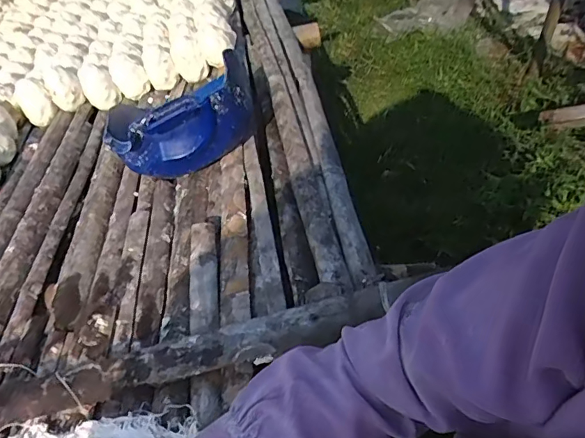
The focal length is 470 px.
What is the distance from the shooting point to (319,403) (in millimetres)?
323

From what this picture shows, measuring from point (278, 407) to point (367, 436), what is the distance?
0.07m

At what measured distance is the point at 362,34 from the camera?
86.43 inches

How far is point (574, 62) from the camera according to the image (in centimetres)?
201.5

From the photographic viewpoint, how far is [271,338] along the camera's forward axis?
0.57 m

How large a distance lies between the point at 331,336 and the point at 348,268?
0.15 m

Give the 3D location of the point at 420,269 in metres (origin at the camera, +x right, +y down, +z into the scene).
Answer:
(0.203, 0.080, 0.739)

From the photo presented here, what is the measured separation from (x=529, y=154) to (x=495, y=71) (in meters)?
0.60

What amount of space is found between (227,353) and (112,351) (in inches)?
7.25

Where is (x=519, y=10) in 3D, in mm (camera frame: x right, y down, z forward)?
(1105, -1020, 2283)

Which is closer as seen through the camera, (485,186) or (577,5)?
(485,186)

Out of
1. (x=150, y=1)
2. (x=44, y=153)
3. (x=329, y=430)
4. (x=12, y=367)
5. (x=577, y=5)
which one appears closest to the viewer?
(x=329, y=430)

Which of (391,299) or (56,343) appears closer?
(391,299)

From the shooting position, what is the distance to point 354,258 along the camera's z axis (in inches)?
27.22

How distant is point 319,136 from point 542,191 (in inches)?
35.05

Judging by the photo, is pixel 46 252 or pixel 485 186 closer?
pixel 46 252

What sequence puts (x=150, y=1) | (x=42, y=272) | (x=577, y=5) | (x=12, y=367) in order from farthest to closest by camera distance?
(x=577, y=5), (x=150, y=1), (x=42, y=272), (x=12, y=367)

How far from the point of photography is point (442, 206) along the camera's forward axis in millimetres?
1492

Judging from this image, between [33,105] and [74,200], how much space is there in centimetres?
34.5

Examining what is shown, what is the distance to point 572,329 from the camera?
0.20 meters

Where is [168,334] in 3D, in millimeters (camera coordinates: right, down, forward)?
(-172, 160, 650)

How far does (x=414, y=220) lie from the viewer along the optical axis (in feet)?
4.97

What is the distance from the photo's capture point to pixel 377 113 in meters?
1.92
